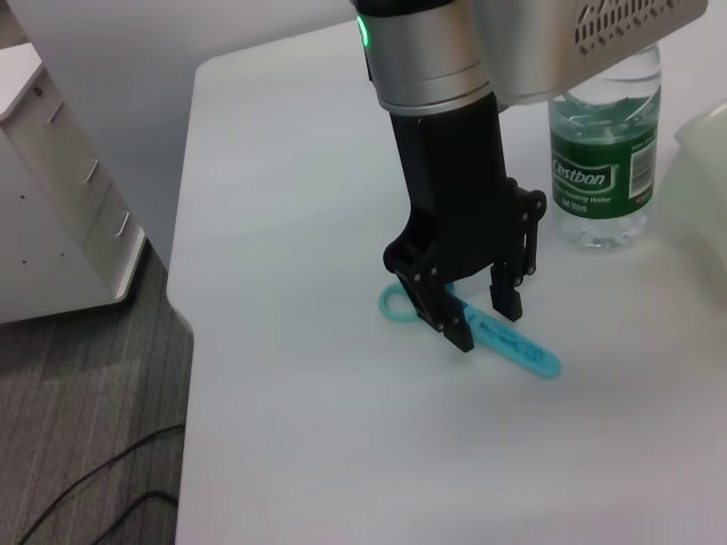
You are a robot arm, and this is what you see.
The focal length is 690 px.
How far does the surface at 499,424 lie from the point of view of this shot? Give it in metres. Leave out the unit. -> 0.359
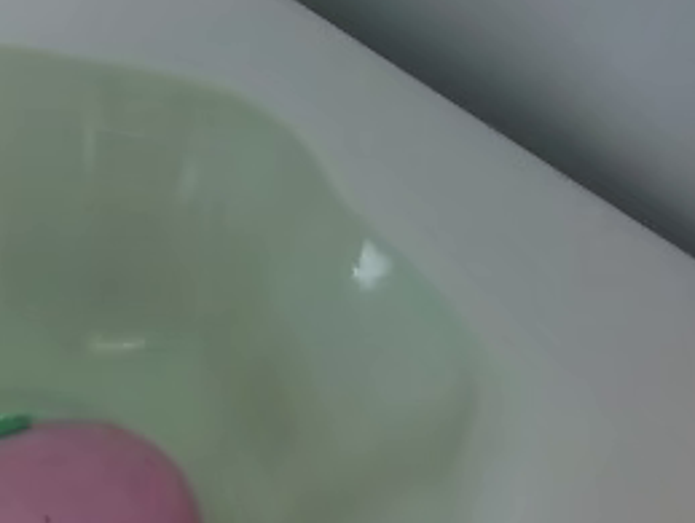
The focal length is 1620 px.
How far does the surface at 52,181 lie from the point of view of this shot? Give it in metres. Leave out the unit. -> 0.378
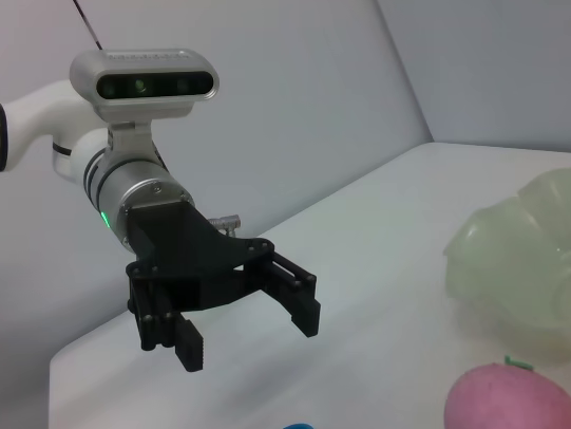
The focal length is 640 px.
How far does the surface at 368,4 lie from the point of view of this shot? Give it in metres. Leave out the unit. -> 0.873
